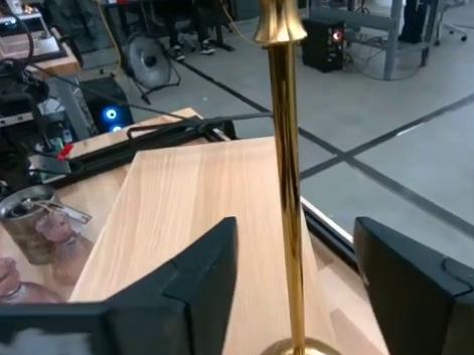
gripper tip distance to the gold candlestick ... 6 centimeters.
